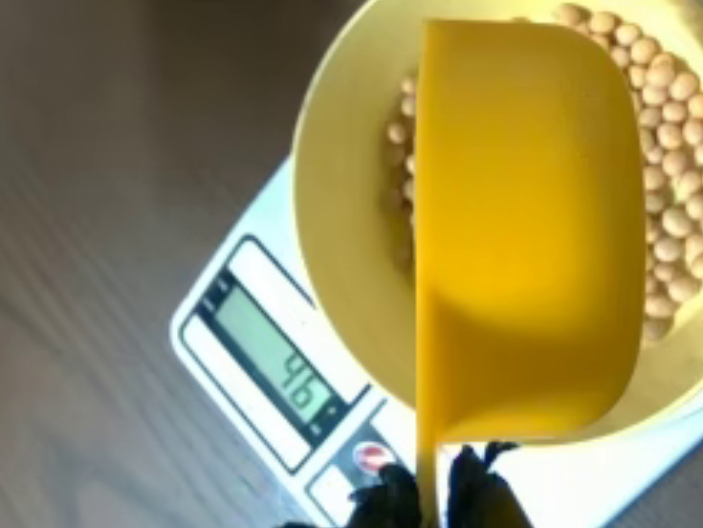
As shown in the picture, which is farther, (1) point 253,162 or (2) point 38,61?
(2) point 38,61

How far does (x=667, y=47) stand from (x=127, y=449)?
263 millimetres

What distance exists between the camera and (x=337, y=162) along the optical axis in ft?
0.804

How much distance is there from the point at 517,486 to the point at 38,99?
0.248 m

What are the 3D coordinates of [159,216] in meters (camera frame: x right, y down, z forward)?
(-0.074, -0.019, 0.365)

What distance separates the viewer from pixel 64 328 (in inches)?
15.48

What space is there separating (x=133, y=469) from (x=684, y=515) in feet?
0.701

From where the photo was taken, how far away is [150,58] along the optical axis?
0.361m

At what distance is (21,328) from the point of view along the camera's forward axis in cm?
40.5

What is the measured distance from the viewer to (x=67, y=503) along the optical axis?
0.401 meters

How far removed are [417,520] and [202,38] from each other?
0.948ft

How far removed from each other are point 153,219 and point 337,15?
10.9 cm

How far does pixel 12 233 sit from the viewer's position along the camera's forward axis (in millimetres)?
402

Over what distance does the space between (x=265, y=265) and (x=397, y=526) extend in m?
0.236

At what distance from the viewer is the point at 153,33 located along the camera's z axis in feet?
1.179

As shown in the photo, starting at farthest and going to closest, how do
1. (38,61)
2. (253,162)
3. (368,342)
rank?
(38,61), (253,162), (368,342)

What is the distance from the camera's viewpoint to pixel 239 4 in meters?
0.340

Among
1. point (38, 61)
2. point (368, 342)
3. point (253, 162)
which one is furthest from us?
point (38, 61)

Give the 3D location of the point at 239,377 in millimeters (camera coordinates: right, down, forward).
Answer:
(-39, 40, 335)

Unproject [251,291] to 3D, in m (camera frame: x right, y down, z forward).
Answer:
(-0.034, 0.009, 0.324)

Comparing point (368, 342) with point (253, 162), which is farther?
point (253, 162)

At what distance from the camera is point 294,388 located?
32.4 cm
